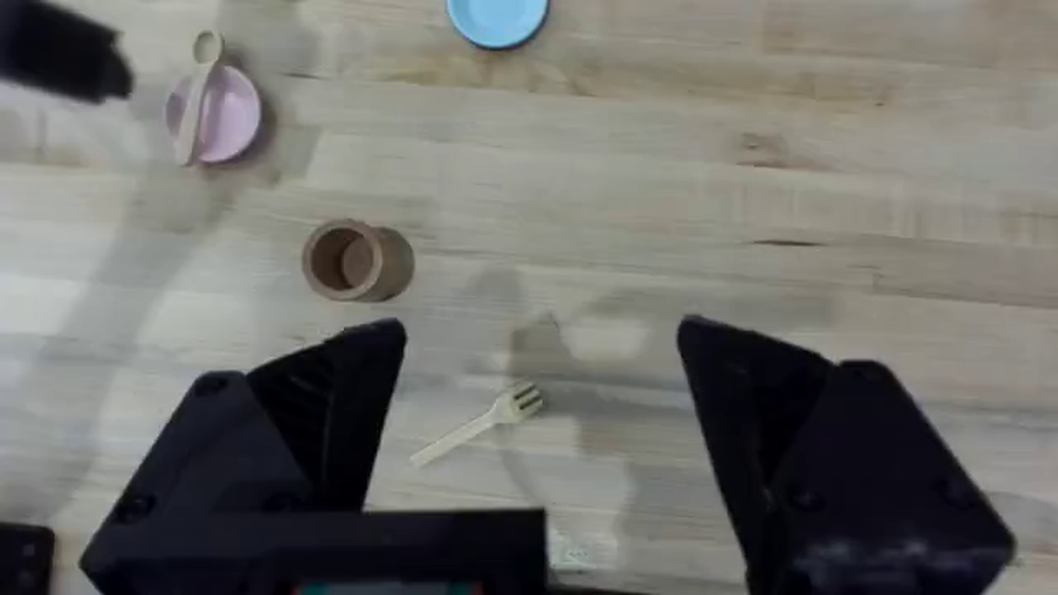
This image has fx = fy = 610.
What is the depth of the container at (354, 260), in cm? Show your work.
Real size ≈ 8.1 cm
Opposite edges: (301, 260), (414, 260)
Size in pixels = 414 - 301 = 113 px
Distance = focal length * real size / size in pixels = 610 * 8.1 / 113 = 43.7 cm
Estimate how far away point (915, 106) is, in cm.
46.9
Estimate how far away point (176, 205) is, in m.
0.488
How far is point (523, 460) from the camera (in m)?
0.467
